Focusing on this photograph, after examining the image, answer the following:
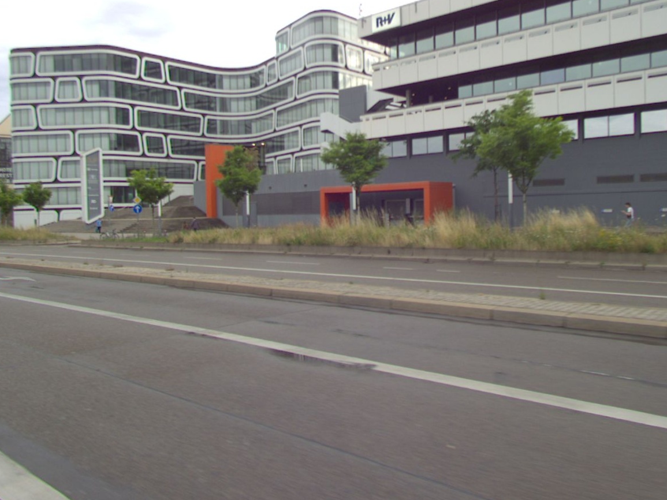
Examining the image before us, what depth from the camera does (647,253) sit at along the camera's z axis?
58.1 feet

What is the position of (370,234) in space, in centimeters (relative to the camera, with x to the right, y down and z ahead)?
(165, -66, 2553)

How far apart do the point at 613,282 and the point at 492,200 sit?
102 ft

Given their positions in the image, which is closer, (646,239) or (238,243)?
(646,239)

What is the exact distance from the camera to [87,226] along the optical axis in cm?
6897

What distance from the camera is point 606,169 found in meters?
38.1

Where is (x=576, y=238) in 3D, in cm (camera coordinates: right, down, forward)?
(828, -37, 1950)

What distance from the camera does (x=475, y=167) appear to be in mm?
39319

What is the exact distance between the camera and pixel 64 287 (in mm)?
13581

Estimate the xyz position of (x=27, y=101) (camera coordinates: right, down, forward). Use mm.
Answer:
(-41974, -19746, 78932)

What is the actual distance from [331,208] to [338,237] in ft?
78.8

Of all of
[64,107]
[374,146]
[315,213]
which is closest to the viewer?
[374,146]

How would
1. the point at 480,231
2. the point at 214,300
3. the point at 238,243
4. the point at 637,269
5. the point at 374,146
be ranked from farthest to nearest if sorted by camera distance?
the point at 238,243 > the point at 374,146 > the point at 480,231 > the point at 637,269 > the point at 214,300

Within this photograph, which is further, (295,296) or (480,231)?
(480,231)

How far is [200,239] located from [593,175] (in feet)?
86.1

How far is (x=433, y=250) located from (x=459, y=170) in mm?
24316

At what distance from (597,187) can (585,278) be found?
87.8 ft

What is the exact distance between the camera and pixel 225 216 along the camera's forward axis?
66133 mm

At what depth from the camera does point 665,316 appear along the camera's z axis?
705cm

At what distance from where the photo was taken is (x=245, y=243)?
1215 inches

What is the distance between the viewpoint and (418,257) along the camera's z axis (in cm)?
2256

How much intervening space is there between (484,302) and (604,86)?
110ft
